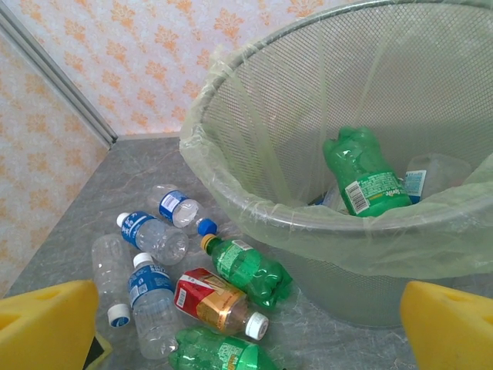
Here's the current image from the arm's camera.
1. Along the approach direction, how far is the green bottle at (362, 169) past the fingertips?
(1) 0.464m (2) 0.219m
2
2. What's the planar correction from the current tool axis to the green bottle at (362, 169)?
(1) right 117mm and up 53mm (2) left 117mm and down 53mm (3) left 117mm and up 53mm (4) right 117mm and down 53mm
4
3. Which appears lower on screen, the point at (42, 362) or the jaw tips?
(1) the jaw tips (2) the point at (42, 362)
2
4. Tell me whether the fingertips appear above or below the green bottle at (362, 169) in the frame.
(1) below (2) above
1
